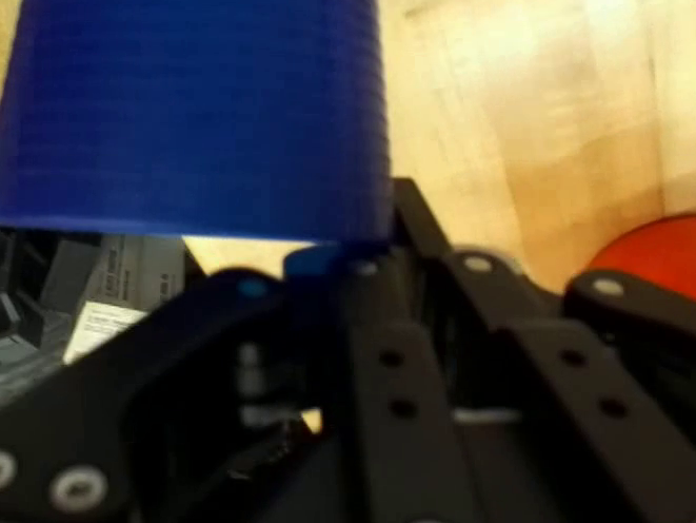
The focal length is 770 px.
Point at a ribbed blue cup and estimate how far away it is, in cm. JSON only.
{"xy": [191, 119], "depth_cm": 11.7}
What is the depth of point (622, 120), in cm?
39.5
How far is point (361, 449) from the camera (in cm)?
7.9
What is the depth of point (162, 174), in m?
0.115
